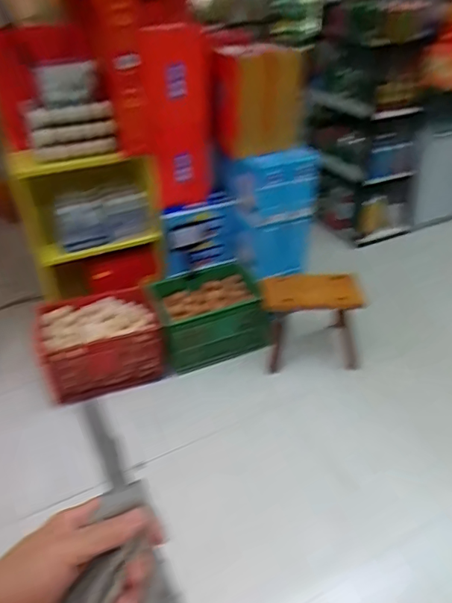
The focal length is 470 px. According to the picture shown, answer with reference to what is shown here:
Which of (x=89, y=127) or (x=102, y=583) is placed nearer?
(x=102, y=583)

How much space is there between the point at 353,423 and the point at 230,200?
100.7cm

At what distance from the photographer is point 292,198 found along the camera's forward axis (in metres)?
1.801

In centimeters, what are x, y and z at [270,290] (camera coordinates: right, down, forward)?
(19.4, -4.7, 206.1)

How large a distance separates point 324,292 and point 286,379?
38.7 centimetres

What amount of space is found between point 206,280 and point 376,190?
3.848 feet

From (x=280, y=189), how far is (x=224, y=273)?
0.450m

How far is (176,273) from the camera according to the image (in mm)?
2001

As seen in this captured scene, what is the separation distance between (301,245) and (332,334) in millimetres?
382

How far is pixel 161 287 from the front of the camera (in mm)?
1998

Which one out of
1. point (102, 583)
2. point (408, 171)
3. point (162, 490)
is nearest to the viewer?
point (102, 583)

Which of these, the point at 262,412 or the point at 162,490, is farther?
the point at 262,412

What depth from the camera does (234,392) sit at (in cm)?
191.7

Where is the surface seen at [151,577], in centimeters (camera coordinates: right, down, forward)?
(-5.2, 19.0, 32.4)

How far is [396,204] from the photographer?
8.595 ft

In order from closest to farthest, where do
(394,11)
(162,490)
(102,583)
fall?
(102,583)
(162,490)
(394,11)

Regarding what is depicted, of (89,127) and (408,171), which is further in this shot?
(408,171)

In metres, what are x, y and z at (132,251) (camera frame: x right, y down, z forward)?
(-0.382, -0.205, 1.920)

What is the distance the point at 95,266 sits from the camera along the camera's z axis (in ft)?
6.340

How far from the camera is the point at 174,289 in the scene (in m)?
2.005

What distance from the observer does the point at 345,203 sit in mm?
2617

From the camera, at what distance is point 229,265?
2.022 metres

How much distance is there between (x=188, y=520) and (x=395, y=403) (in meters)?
0.885
